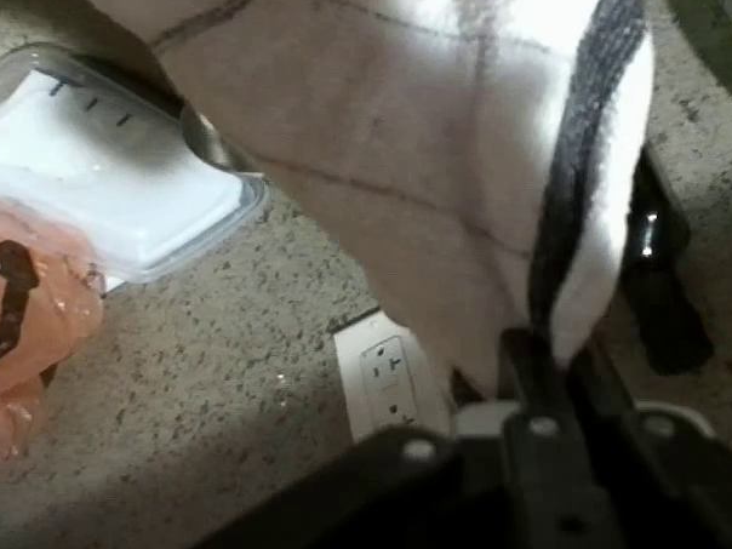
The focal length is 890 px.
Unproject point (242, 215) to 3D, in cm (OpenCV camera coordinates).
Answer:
(-9.2, -4.4, 66.9)

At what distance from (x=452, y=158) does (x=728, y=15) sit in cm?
39.5

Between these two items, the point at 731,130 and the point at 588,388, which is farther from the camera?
the point at 731,130

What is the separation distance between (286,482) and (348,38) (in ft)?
1.438

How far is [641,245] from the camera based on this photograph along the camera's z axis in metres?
0.432

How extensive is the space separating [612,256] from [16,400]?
0.551 metres

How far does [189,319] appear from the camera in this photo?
26.45 inches

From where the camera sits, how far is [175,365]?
0.664 metres

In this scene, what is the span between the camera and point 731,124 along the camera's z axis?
496mm

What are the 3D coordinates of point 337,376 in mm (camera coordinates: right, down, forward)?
(-18, 66, 577)

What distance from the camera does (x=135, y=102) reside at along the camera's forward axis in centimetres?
56.6

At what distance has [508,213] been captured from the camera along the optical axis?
15.7 cm

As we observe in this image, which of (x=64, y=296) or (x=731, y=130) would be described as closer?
(x=731, y=130)

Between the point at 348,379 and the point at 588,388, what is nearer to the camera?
the point at 588,388

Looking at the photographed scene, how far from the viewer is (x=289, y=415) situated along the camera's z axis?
0.588m

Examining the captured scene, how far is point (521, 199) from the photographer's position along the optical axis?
156 mm

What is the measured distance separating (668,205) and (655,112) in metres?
0.108
